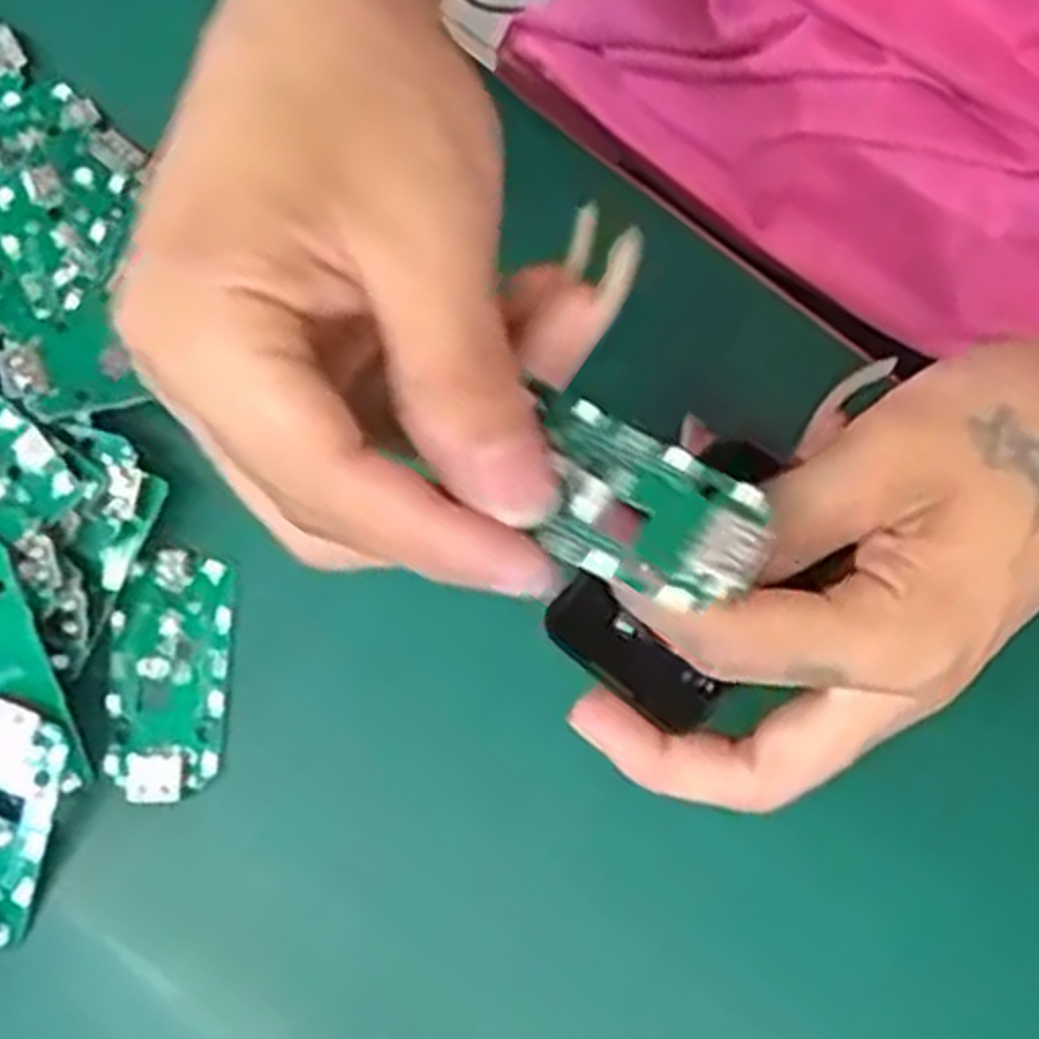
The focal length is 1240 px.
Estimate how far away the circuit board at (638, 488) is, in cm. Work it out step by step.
Edges: (541, 423), (769, 538)
Real size ≈ 4.8 cm
Size in pixels = √((769 - 541)² + (538 - 423)²) = 255 px
Depth = focal length · real size / size in pixels = 1240 · 4.8 / 255 = 23.3 cm
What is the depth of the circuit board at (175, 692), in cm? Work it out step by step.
Edges: (174, 546), (155, 807)
Real size ≈ 6.9 cm
Size in pixels = √((174 - 155)² + (807 - 546)²) = 262 px
Depth = focal length · real size / size in pixels = 1240 · 6.9 / 262 = 32.7 cm
